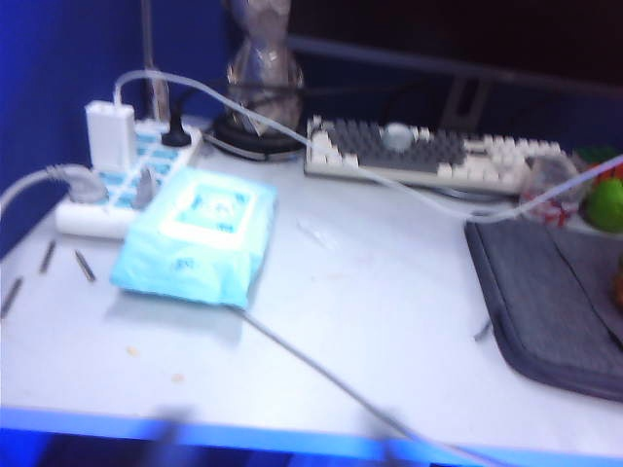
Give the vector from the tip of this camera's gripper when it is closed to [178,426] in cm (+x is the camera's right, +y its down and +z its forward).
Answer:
(-8.6, 9.2, 20.6)

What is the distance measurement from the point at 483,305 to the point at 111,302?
0.358 metres

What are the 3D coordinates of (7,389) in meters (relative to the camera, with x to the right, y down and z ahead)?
(-0.216, 0.107, 0.305)

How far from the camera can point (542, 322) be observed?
0.414 metres

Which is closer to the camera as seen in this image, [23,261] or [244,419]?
[244,419]

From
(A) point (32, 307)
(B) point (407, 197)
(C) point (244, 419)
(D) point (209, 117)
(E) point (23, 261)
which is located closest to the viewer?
(C) point (244, 419)

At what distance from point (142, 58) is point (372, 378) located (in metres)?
0.650

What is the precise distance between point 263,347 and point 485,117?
2.014 ft

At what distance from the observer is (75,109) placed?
0.514 meters

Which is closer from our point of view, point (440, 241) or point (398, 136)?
point (440, 241)

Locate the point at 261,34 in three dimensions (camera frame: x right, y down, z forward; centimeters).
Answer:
(-8.0, -27.6, 61.0)

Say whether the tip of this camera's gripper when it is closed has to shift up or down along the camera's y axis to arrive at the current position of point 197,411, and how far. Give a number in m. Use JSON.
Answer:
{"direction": "down", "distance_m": 0.086}

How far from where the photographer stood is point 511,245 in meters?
0.528

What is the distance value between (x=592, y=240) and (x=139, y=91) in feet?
2.291

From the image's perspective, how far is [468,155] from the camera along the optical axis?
0.710 m

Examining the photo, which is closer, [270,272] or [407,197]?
[270,272]

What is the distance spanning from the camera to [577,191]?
598 mm

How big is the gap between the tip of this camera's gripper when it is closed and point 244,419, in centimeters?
24.0

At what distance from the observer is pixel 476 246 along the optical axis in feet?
1.752

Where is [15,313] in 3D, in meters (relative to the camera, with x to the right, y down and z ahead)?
(-0.248, 0.064, 0.361)

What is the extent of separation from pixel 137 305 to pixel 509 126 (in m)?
0.693

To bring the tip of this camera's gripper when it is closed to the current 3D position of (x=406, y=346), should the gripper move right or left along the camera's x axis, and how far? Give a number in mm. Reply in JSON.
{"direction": "right", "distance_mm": 86}

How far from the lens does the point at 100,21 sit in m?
0.556

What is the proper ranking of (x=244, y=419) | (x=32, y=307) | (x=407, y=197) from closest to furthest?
(x=244, y=419) → (x=32, y=307) → (x=407, y=197)

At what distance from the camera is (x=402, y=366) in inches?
14.70

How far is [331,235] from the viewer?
530 mm

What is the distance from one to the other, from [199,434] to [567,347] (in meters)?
0.311
